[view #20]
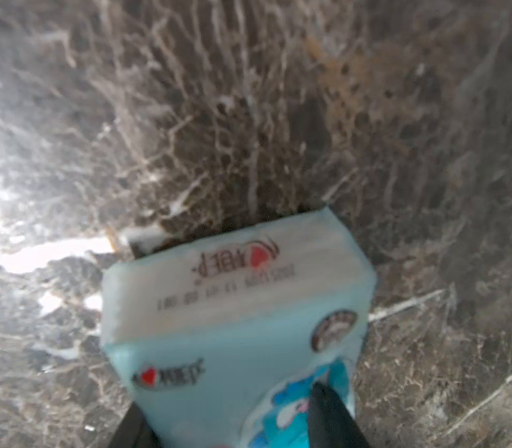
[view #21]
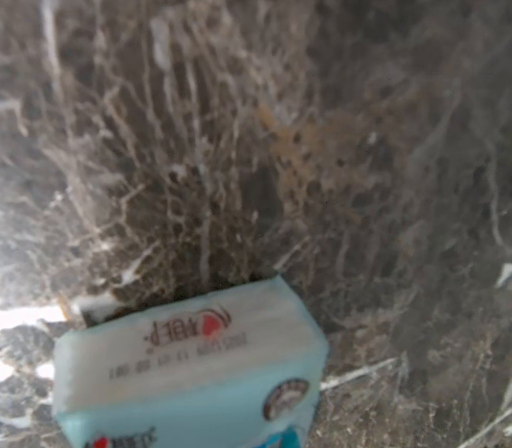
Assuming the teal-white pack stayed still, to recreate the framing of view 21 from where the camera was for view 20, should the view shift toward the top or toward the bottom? toward the top
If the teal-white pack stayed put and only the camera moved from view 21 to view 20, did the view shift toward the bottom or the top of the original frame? the bottom
